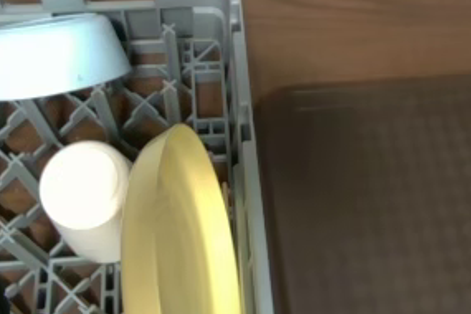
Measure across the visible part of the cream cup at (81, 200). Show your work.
Actual size ≈ 7.8 cm
Edges: (75, 252), (89, 140)
Apparent size = √((89 - 75)² + (252 - 140)²) = 113 px
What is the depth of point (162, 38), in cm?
50.9
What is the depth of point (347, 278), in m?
0.428
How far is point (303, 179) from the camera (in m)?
0.470
